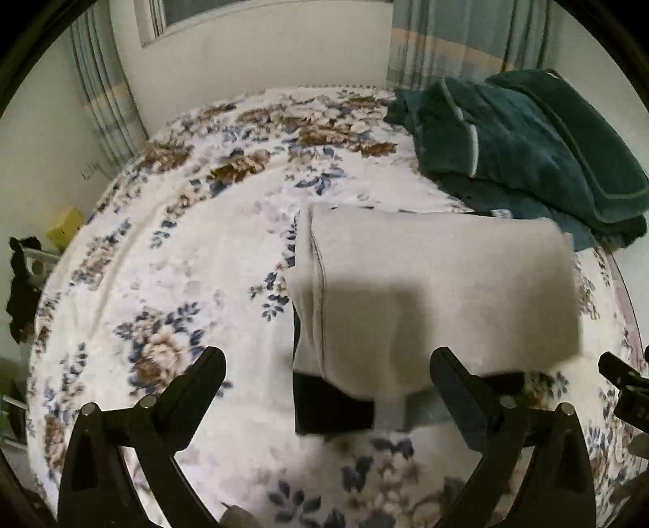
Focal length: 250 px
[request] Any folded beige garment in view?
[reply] yes
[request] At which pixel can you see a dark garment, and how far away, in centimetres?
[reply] [331, 410], 19.1 cm
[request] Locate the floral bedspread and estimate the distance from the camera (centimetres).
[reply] [182, 252], 38.6 cm
